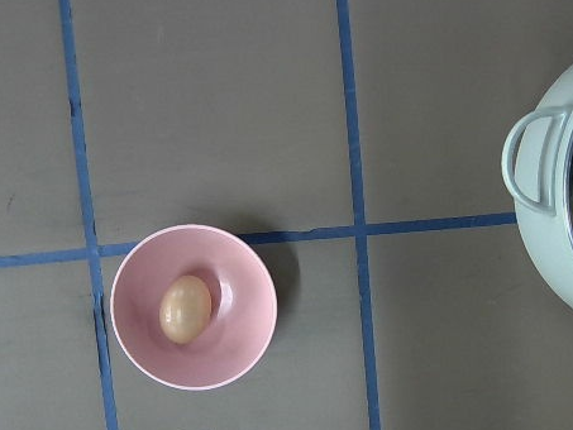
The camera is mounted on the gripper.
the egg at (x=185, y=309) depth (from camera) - 49 cm
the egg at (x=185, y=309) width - 5 cm
